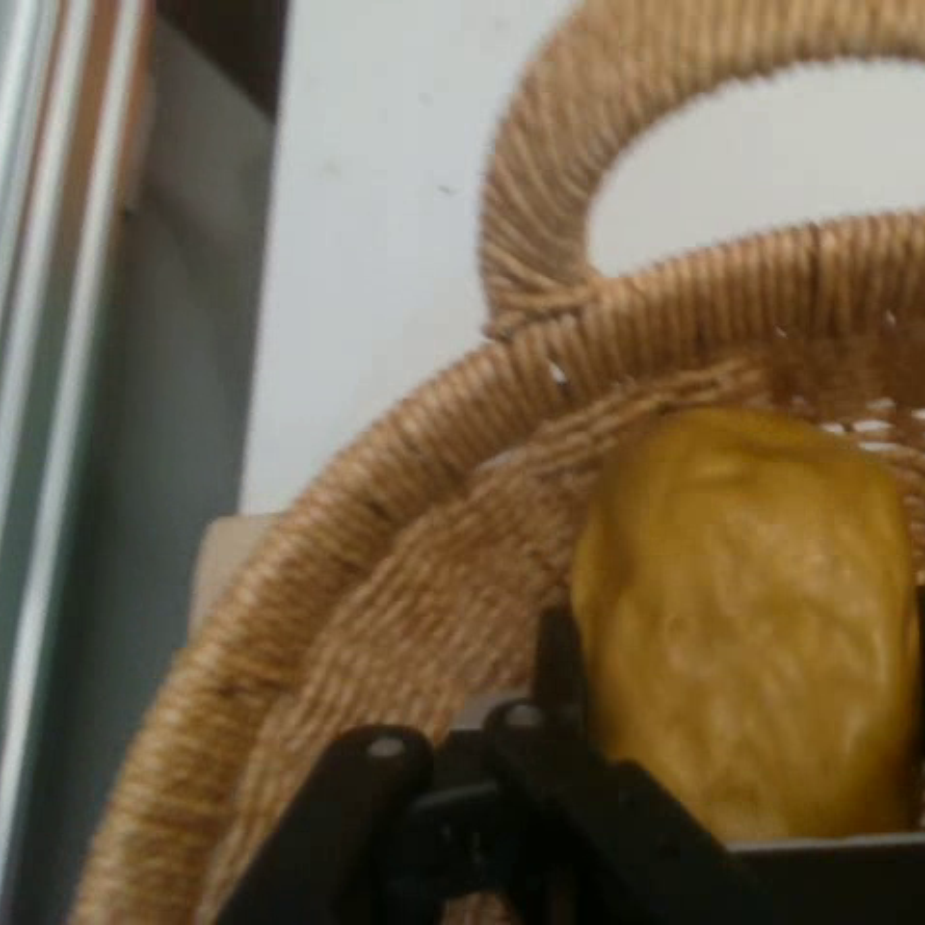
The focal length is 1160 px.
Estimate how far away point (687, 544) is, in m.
0.164
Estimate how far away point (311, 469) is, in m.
0.311
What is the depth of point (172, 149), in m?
0.647
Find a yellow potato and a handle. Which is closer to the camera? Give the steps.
Yellow potato: at (748, 617), depth ≈ 15.8 cm
Handle: at (777, 116), depth ≈ 29.3 cm
Compare the depths: 15.8 < 29.3
Answer: yellow potato
